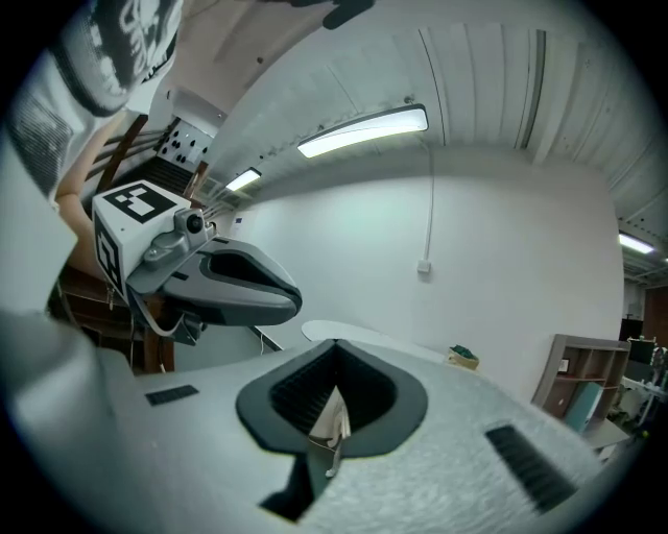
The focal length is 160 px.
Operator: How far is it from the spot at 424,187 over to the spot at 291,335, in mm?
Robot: 2112 mm
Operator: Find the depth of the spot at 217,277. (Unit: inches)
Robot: 3.7 in
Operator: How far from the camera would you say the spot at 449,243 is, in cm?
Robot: 107.1 cm
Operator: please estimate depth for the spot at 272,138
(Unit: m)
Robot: 1.718 m
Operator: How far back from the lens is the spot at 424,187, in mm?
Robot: 1272 mm
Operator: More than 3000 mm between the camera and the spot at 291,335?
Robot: no
